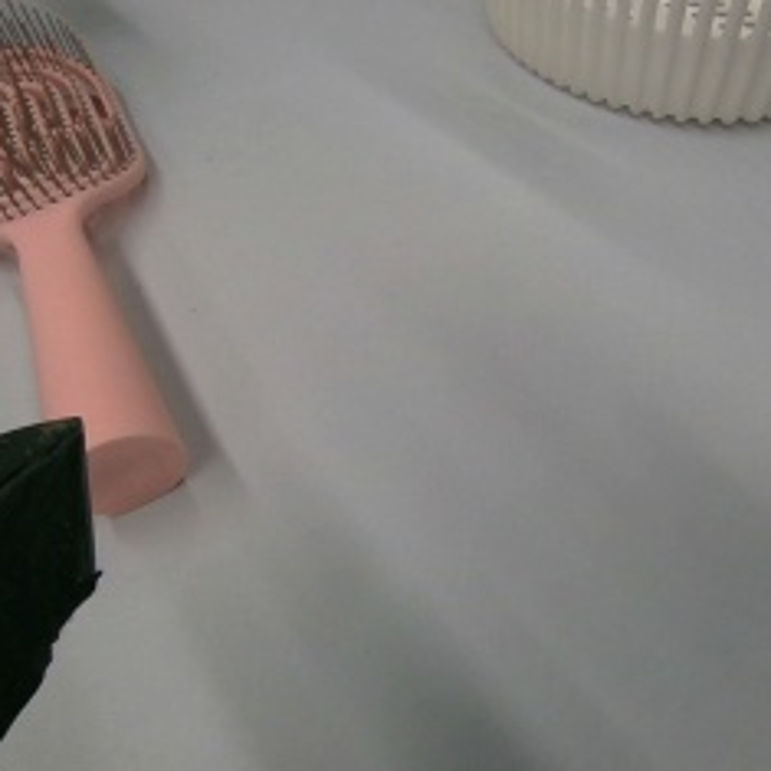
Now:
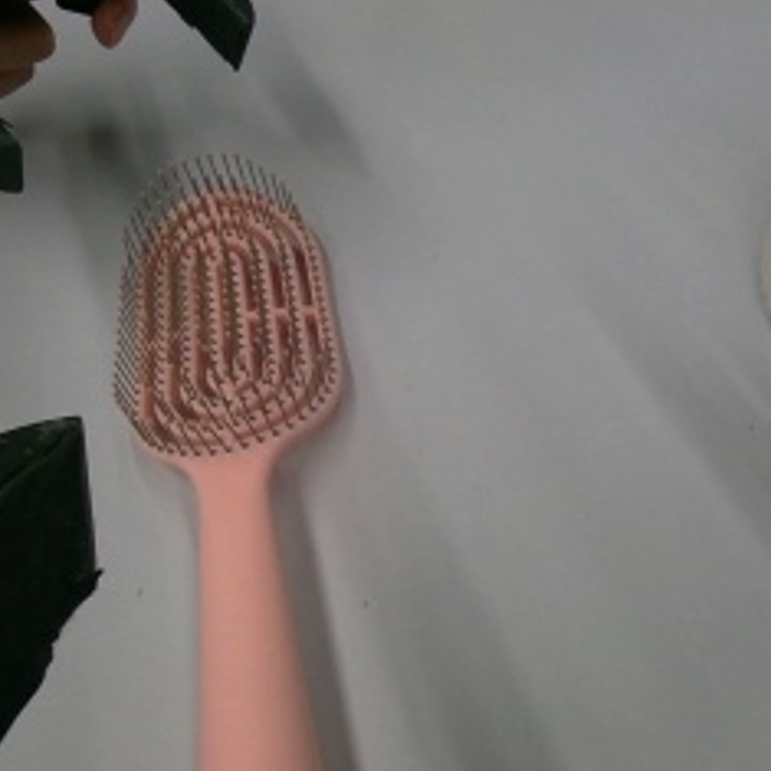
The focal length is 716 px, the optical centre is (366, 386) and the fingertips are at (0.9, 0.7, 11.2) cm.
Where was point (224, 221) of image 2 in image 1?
[15, 71]
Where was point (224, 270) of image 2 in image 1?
[20, 107]
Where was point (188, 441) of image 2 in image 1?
[0, 219]
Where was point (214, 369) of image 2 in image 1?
[19, 168]
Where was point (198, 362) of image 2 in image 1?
[3, 167]
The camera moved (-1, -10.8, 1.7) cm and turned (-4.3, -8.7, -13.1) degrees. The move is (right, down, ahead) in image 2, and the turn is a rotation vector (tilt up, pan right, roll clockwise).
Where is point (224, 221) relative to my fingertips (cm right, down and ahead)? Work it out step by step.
In image 1: (15, 71)
Lens distortion: small
Corrected for the turn = (15, 71) rotated by (4.3, 8.7, 13.1) degrees = (213, -36)
Shift in y = -36 - 221 = -257 px
Pixels from centre = -36 - 386 = -422 px
Depth = (focal length * move down - pixels from centre * move ahead) / shift = (716 * (-10.8) - (-422) * 1.7) / (-257) = (-7732.8 - (-717.4)) / (-257) = -7015.4 / (-257) = 27.3 cm
Right of the camera = (x - centre x) * depth / focal length = (224 - 366) * 27.3 / 716 = -5.4 cm
Down from the camera = (y - centre y) * depth / focal length = (221 - 386) * 27.3 / 716 = -6.3 cm
Offset = (right, down, depth) - fingertips = (-5.4, -6.3, 27.3) - (0.9, 0.7, 11.2) = (-6.3, -7.0, 16.1) cm
If I closed now, would that point be between the fingertips? no
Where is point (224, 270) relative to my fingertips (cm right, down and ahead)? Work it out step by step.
In image 1: (20, 107)
Lens distortion: small
Corrected for the turn = (20, 107) rotated by (4.3, 8.7, 13.1) degrees = (211, 1)
Shift in y = 1 - 270 = -269 px
Pixels from centre = 1 - 386 = -385 px
Depth = (focal length * move down - pixels from centre * move ahead) / shift = (716 * (-10.8) - (-385) * 1.7) / (-269) = (-7732.8 - (-654.5)) / (-269) = -7078.3 / (-269) = 26.3 cm
Right of the camera = (x - centre x) * depth / focal length = (224 - 366) * 26.3 / 716 = -5.2 cm
Down from the camera = (y - centre y) * depth / focal length = (270 - 386) * 26.3 / 716 = -4.3 cm
Offset = (right, down, depth) - fingertips = (-5.2, -4.3, 26.3) - (0.9, 0.7, 11.2) = (-6.1, -5.0, 15.1) cm
If I closed now, would that point be between the fingertips? no
